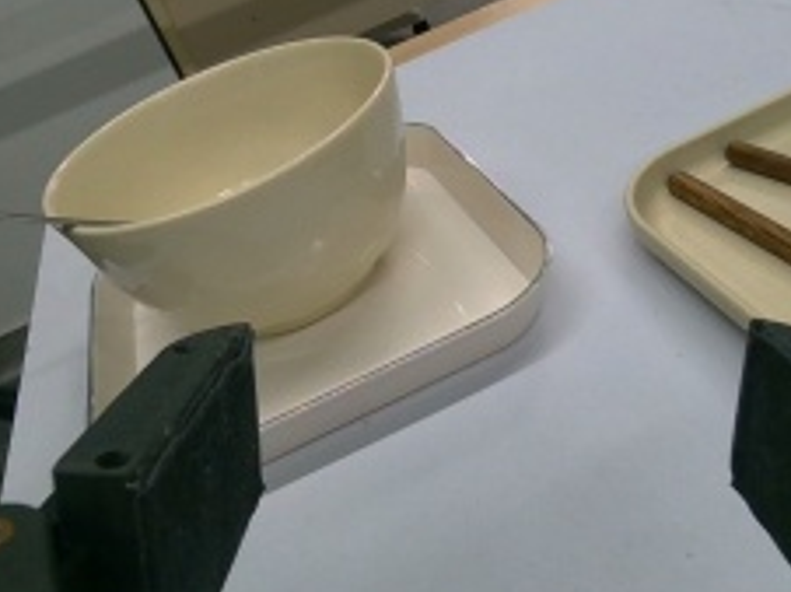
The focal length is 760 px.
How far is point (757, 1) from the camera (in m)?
0.353
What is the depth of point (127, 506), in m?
0.070
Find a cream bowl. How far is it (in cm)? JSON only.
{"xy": [302, 106], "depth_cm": 29.3}
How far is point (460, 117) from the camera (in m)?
0.356
